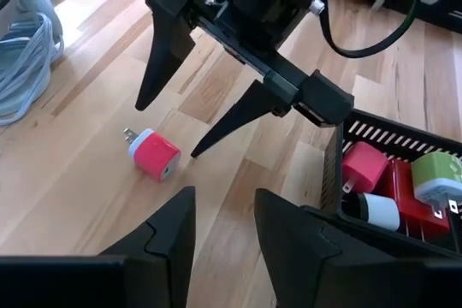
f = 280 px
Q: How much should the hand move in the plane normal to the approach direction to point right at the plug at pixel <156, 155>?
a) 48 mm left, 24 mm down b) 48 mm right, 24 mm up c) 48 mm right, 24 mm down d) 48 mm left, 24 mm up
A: a) 48 mm left, 24 mm down
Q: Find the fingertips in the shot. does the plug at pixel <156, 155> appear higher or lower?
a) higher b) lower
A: a) higher
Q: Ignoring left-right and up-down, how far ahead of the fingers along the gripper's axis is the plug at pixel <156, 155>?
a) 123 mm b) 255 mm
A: a) 123 mm
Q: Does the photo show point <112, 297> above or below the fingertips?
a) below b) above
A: a) below
